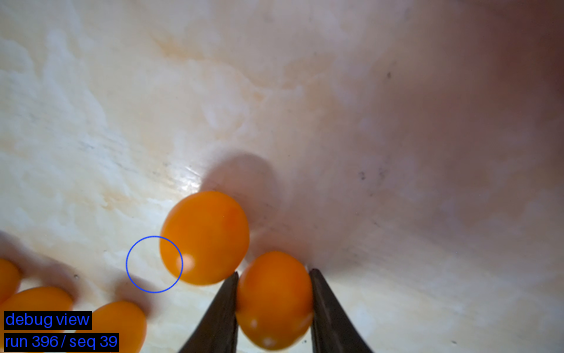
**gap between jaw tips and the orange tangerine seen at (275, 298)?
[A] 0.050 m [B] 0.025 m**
[B]

